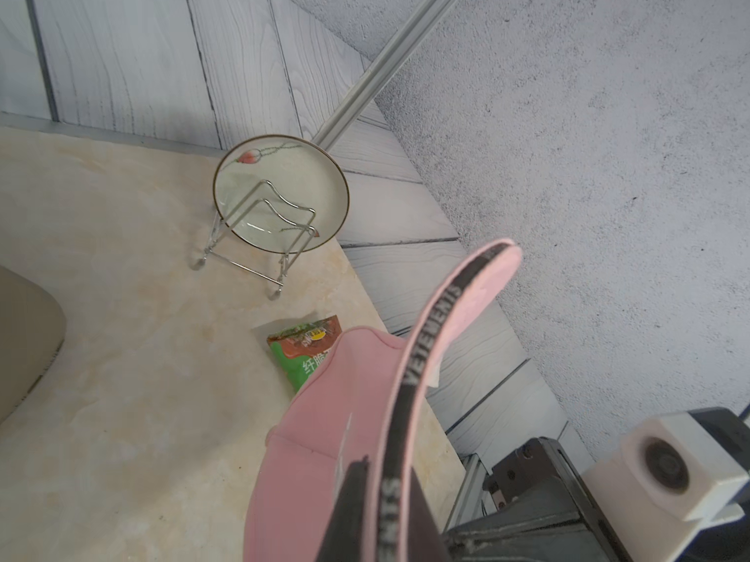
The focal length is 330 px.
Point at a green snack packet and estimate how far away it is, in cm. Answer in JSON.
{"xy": [301, 345], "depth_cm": 45.3}
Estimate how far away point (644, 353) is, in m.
0.533
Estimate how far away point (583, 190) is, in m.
0.531
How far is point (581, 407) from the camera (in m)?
0.596
